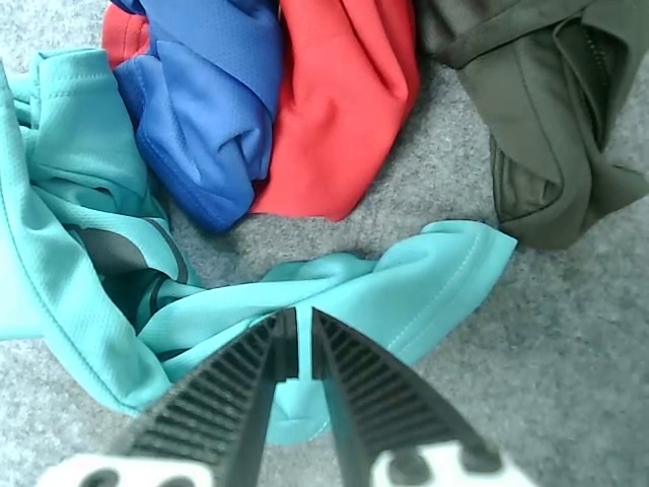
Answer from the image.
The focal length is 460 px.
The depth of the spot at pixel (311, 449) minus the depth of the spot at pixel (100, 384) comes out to 4.5 cm.
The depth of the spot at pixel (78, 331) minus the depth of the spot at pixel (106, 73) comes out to -4.7 cm.
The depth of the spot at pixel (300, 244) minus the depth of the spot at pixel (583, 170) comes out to 5.1 cm.
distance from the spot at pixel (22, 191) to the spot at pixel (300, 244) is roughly 11.3 cm
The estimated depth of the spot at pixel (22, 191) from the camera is 15.0 cm.
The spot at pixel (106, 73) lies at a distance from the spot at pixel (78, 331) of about 11.5 cm.
